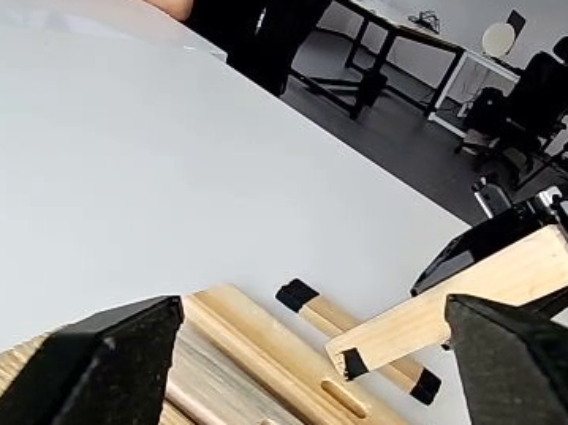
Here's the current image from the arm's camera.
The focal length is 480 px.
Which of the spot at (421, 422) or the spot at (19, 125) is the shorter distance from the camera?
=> spot at (421, 422)
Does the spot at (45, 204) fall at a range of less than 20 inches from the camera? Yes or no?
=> yes
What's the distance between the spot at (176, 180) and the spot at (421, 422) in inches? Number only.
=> 11.3
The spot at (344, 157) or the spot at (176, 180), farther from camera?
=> spot at (344, 157)
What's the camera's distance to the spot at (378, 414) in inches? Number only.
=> 10.6
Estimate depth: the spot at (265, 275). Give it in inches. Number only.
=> 14.7
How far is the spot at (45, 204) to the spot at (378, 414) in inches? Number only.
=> 10.5
